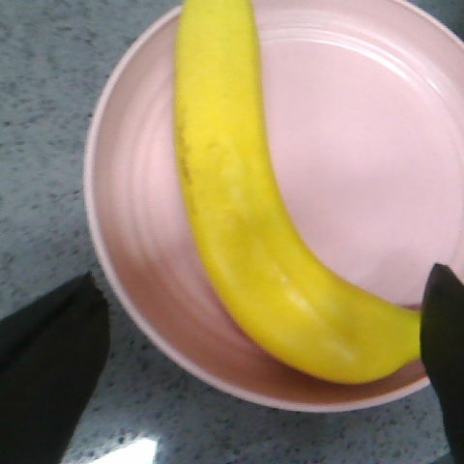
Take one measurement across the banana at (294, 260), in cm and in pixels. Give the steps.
Physical span ≈ 15.4 cm
Edge pixels: (176, 42), (361, 382)
Span in pixels = sqrt((361 - 176)^2 + (382 - 42)^2) = 387 px
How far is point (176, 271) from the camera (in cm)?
20.1
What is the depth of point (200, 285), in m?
0.20
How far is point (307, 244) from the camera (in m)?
0.22
